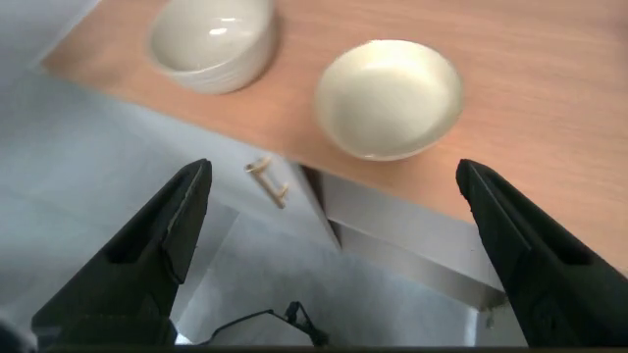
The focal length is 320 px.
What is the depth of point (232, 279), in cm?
106.5
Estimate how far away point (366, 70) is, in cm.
32.9
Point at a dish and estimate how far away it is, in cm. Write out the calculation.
Position in the image: (391, 99)
Edges: (315, 100), (462, 100)
Size in the image = 462 − 315 = 147 px
True size ≈ 13.4 cm
Depth = focal length × true size ÷ size in the image = 320 × 13.4 ÷ 147 = 29.2 cm
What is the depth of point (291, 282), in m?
1.02
